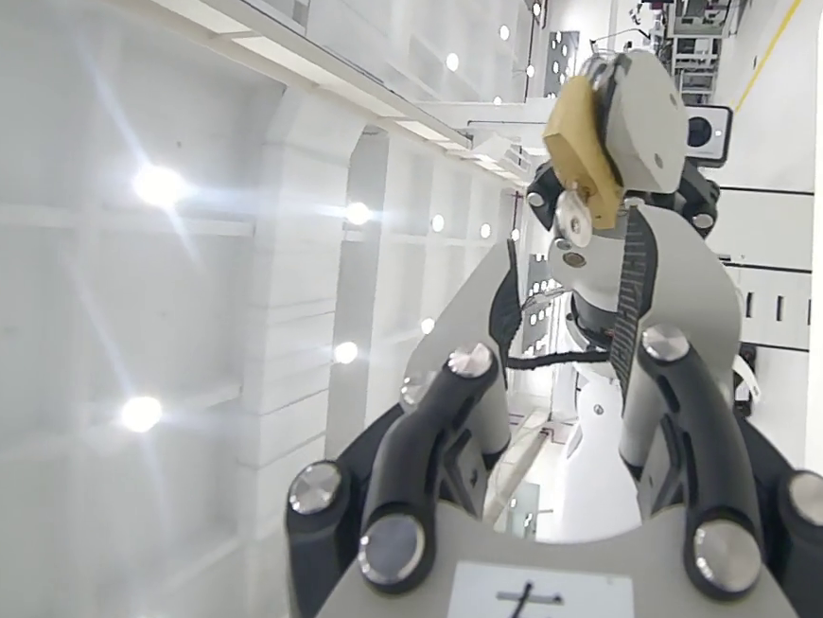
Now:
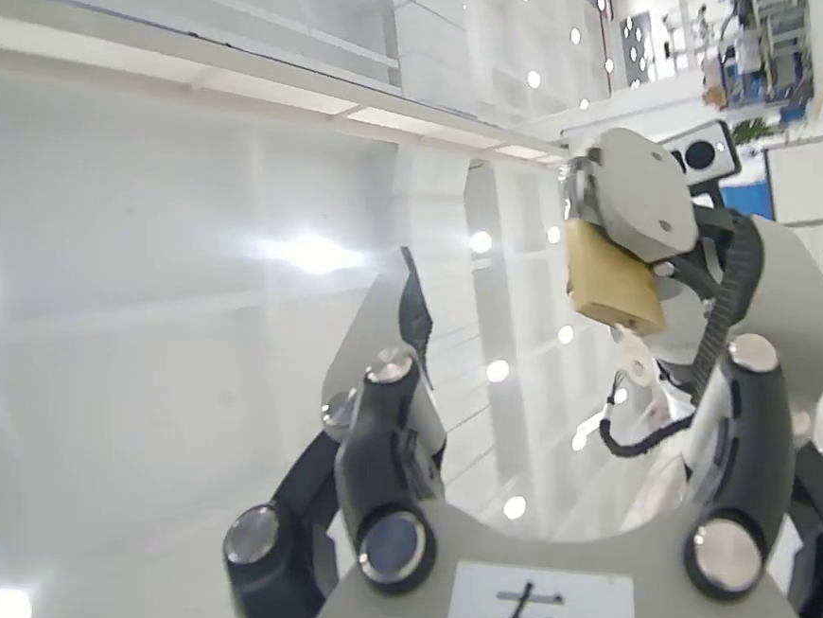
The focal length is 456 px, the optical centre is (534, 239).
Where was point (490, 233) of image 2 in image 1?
[370, 206]
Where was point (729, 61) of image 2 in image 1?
hidden
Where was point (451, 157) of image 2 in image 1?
[345, 116]
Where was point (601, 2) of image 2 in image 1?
[536, 8]
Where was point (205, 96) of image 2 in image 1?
out of view
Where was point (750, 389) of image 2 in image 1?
moved
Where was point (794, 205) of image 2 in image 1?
hidden
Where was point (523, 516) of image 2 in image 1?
hidden
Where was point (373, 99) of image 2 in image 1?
[269, 30]
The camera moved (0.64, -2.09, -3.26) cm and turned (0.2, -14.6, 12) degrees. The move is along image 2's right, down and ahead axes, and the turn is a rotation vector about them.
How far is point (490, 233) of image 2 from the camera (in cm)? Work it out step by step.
In image 1: (370, 206)
Lens distortion: small
Corrected for the turn = (370, 206) rotated by (-0.2, 14.6, -12) degrees = (489, 231)
Shift in y = 231 - 233 = -2 px, too small to triangulate
Depth by eye: about 541.1 cm
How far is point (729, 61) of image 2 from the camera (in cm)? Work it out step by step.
In image 1: hidden, so can't triangulate
Depth by eye: about 566.4 cm
